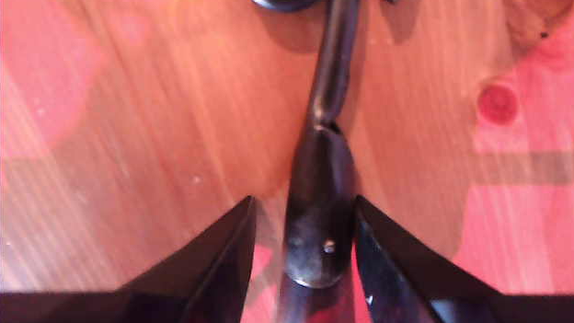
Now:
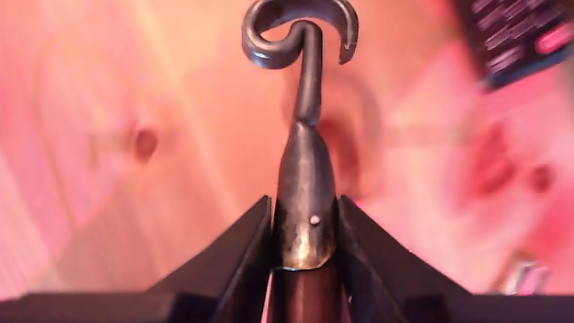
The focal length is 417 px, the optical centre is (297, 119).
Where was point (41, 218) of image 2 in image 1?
[9, 48]
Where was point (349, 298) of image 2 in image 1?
on the gripper
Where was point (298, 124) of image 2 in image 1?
moved
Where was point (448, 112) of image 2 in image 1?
out of view
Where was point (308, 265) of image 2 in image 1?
moved
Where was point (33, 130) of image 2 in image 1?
out of view
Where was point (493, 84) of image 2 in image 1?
out of view
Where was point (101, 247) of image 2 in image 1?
[111, 104]
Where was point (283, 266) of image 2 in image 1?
moved
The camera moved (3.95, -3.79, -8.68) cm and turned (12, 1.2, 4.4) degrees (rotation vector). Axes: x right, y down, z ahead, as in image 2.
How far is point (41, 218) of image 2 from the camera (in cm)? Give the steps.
Match in image 1: (9, 48)
Lens distortion: small
Corrected for the turn = (9, 48) rotated by (-12, -1.2, -4.4) degrees = (-3, 158)
Shift in y = 158 - 218 = -60 px
Pixels from centre = 158 - 119 = 39 px
Depth = (focal length * move down - pixels from centre * move ahead) / shift = (417 * (-3.79) - 39 * (-8.68)) / (-60) = (-1580.43 - (-338.52)) / (-60) = -1241.91 / (-60) = 20.7 cm
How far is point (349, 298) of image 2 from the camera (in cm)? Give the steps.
Match in image 1: it moves with the camera, so can't triangulate
Depth by eye ≈ 10.3 cm
